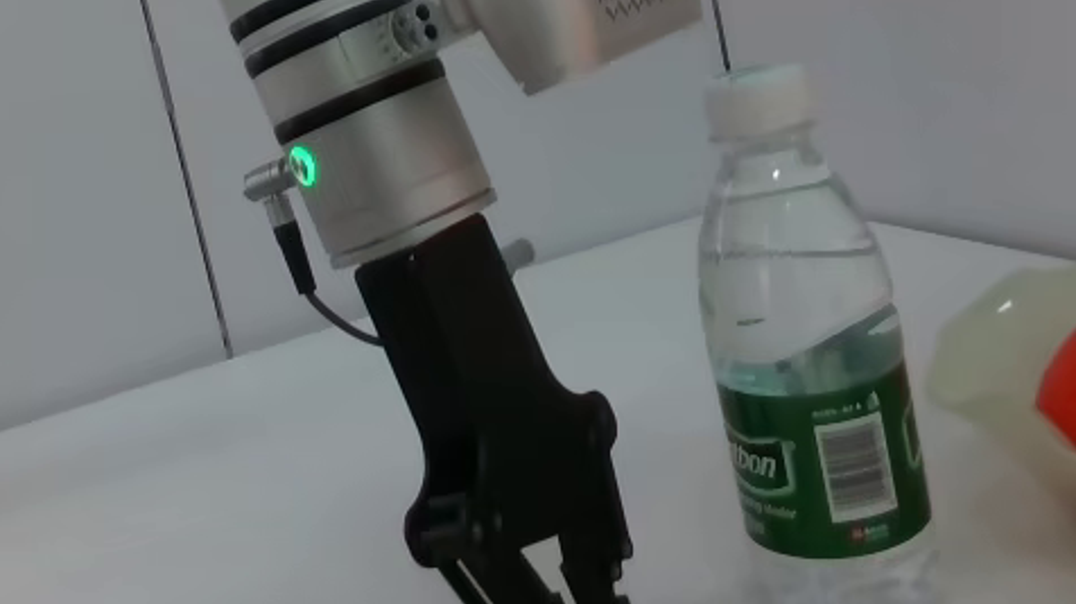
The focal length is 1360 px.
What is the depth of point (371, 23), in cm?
38.9
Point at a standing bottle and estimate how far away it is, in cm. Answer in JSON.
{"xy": [801, 347], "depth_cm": 41.9}
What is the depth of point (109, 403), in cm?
85.8
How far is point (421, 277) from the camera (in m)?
0.381
